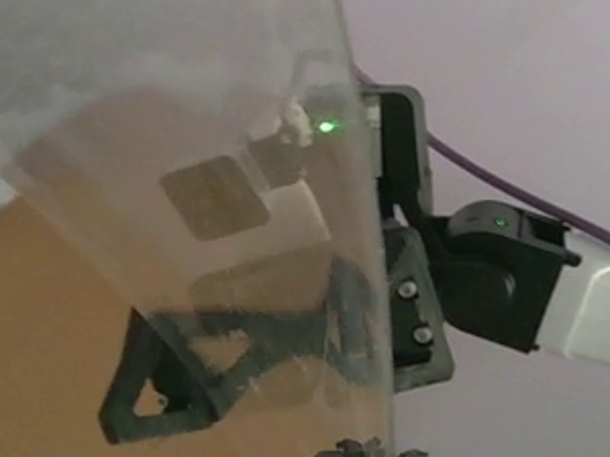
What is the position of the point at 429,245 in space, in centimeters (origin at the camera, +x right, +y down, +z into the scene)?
(6.5, 0.9, 45.9)

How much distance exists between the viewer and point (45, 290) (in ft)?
2.21

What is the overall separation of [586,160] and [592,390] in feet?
0.73

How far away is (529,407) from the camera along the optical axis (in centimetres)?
82.3

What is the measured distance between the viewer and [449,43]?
0.71 m

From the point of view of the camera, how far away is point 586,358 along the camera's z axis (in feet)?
1.49

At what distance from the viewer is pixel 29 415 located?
1.928 ft

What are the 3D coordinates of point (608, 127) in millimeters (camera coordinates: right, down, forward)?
(252, -84, 714)

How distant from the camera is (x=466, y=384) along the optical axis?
0.82m

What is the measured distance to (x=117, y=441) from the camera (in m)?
0.37

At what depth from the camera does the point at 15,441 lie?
0.57 metres

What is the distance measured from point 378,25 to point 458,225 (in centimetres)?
30.7

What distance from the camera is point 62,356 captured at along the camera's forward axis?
0.64 meters

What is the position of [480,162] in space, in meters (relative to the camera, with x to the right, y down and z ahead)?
(0.150, -0.057, 0.744)
